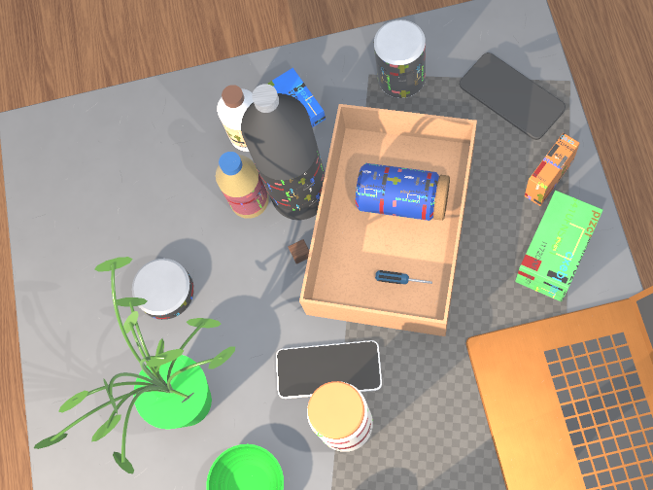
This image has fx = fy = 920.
Operator: Estimate the distance between the camera and the can at (400, 58).
Robot: 131 cm
Operator: how far away is the laptop at (637, 386) from the camera in this shot
Robot: 123 cm
Operator: distance the jar at (401, 192) and the can at (400, 58)
Robot: 19 cm
